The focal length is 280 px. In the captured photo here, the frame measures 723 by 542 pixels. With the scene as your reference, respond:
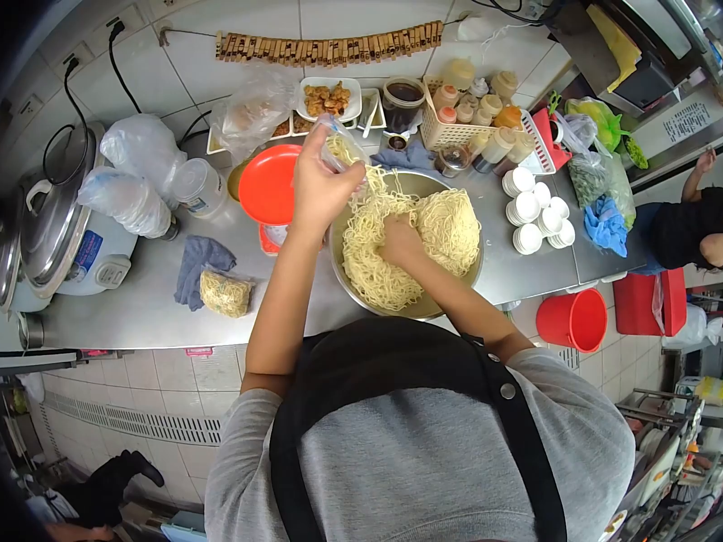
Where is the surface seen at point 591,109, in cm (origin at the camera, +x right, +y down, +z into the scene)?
(85.4, -62.3, 64.0)

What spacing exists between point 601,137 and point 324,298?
1125mm

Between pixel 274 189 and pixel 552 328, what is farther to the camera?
pixel 552 328

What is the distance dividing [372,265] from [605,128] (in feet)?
3.400

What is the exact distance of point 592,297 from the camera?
43.33 inches

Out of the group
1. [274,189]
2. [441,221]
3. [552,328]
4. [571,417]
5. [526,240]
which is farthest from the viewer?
[552,328]

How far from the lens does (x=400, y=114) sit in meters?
0.613

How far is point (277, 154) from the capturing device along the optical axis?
0.469 meters

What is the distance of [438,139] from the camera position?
61.1cm

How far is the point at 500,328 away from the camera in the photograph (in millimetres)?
369

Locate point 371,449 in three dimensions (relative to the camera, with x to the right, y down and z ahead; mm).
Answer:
(5, 134, 178)

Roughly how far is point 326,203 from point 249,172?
283 millimetres

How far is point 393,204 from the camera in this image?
1.920 ft

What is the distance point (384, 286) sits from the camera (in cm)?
54.1

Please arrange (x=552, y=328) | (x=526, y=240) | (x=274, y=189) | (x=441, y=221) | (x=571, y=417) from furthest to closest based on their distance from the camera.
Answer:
(x=552, y=328) > (x=526, y=240) > (x=441, y=221) > (x=274, y=189) > (x=571, y=417)

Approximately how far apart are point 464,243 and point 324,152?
13.24 inches

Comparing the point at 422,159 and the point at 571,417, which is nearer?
the point at 571,417

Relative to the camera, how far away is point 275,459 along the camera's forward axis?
18.4 cm

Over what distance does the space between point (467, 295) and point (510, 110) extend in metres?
0.502

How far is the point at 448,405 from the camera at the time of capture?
0.677 ft

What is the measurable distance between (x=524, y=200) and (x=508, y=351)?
45.5 centimetres

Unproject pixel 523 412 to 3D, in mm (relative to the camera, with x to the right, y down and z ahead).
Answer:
(131, 119, 179)
